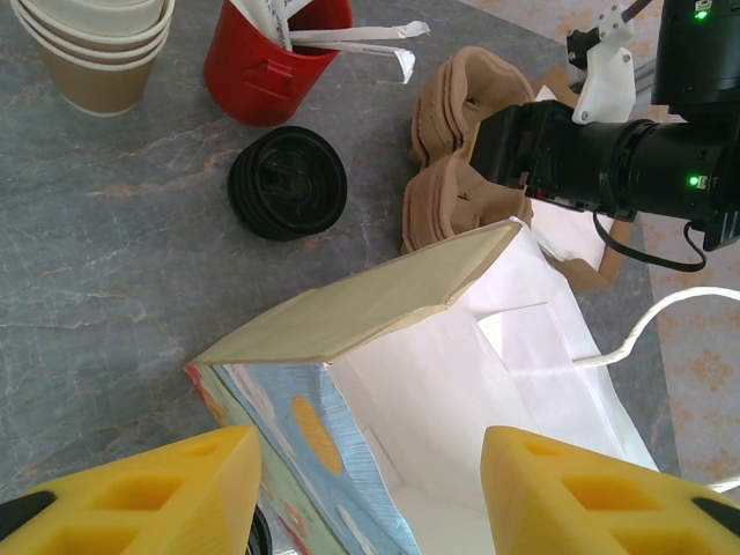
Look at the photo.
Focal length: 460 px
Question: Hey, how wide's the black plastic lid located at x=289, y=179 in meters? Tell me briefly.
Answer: Edge to edge, the black plastic lid located at x=289, y=179 spans 0.100 m.

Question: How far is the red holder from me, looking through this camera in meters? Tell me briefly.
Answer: The red holder has a depth from the camera of 0.354 m.

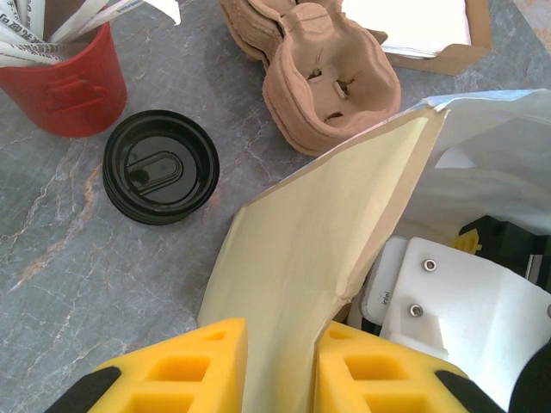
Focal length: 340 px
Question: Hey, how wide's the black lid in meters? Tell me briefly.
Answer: Edge to edge, the black lid spans 0.094 m.

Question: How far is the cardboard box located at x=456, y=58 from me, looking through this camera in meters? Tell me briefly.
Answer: The cardboard box located at x=456, y=58 has a depth from the camera of 0.412 m.

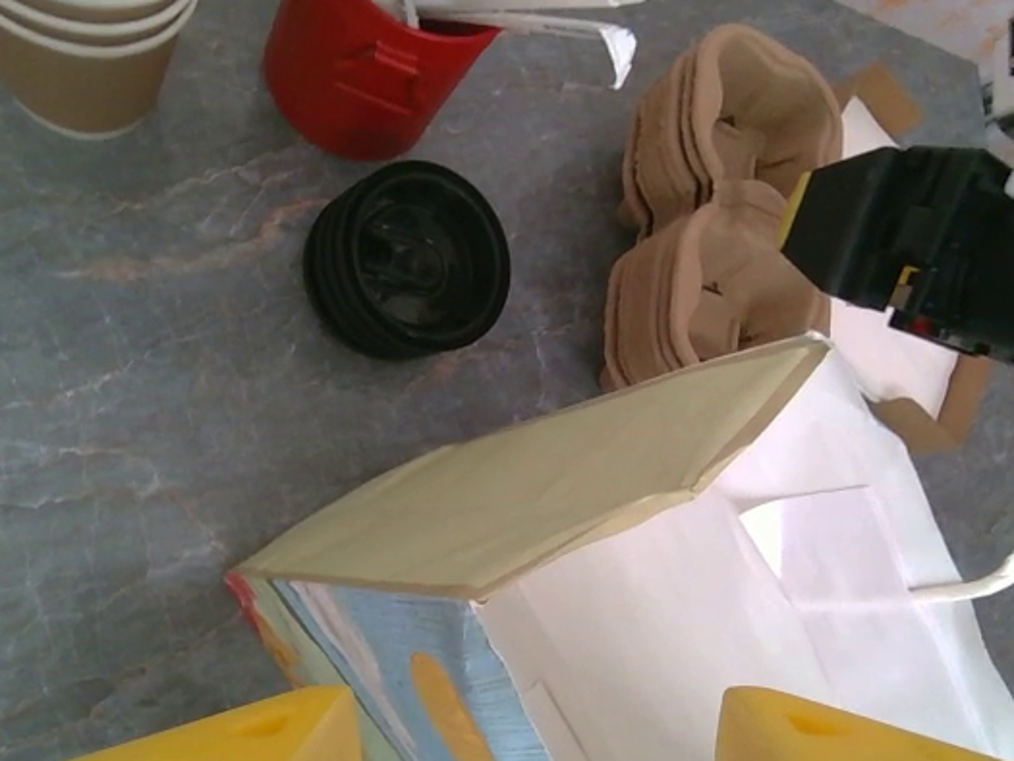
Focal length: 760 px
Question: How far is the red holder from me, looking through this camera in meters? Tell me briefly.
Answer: The red holder has a depth from the camera of 0.336 m.

